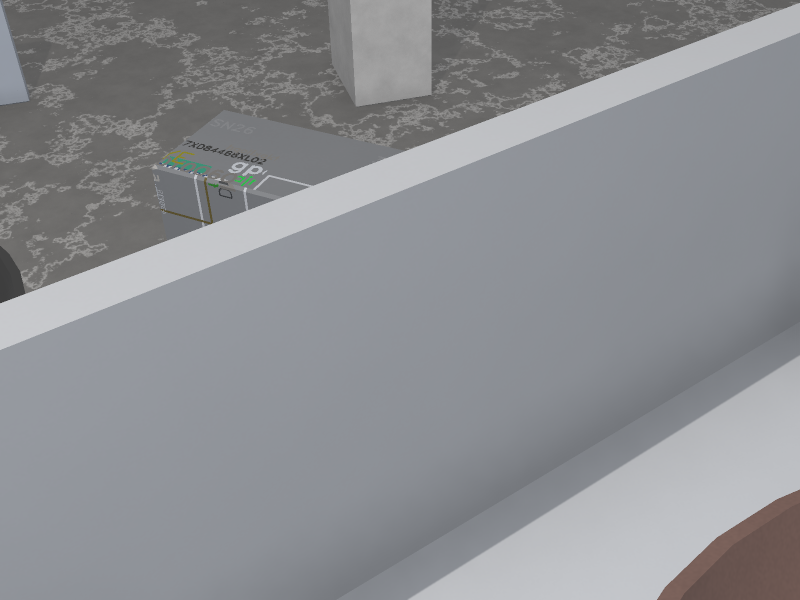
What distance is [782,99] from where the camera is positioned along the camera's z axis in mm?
250

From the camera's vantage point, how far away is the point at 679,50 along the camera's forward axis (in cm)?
23.2

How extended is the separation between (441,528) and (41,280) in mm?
1470

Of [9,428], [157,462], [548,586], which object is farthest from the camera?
[548,586]

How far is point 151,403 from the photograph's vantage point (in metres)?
0.18

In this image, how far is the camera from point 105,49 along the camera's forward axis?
2294 mm

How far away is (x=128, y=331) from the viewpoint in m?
0.17

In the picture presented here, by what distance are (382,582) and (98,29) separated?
2.38 m

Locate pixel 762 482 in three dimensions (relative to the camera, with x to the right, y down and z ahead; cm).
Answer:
(10.5, 5.3, 27.7)

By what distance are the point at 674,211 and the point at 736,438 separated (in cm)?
8.4

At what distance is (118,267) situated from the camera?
0.17 meters

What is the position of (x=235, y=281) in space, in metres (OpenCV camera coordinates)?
(-0.030, -0.003, 0.174)

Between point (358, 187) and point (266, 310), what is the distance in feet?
0.10

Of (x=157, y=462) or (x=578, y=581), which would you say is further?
(x=578, y=581)

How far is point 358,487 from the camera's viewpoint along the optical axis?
0.23m

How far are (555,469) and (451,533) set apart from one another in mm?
39

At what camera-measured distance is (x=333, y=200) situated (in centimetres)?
18.4

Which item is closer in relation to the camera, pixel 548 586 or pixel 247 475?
pixel 247 475

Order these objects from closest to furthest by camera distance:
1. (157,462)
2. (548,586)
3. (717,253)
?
1. (157,462)
2. (548,586)
3. (717,253)

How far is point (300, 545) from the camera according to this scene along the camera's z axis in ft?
0.75

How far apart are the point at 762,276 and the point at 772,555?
0.16 m

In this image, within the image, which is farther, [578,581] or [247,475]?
[578,581]

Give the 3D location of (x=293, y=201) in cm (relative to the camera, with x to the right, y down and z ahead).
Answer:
(-2.0, -1.9, 18.4)
